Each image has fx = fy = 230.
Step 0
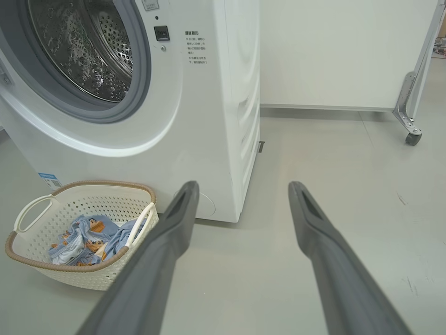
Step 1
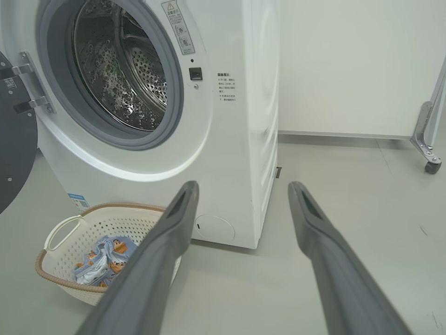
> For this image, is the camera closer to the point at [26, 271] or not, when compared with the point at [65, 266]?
No
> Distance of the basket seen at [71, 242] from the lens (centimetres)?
57.5
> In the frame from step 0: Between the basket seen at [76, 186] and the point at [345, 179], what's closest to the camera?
basket seen at [76, 186]
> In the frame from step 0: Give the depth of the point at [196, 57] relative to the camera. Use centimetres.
34.7
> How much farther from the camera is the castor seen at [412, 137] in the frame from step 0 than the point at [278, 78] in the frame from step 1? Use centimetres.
12.2
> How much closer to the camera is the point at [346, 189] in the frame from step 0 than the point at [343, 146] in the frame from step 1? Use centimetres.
34.1
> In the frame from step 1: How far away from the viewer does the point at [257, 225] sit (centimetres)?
57.5
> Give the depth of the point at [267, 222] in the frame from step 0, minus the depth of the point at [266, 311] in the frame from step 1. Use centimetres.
12.4
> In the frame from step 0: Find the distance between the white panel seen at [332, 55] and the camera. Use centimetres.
85.8
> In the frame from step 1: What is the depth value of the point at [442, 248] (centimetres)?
55.1
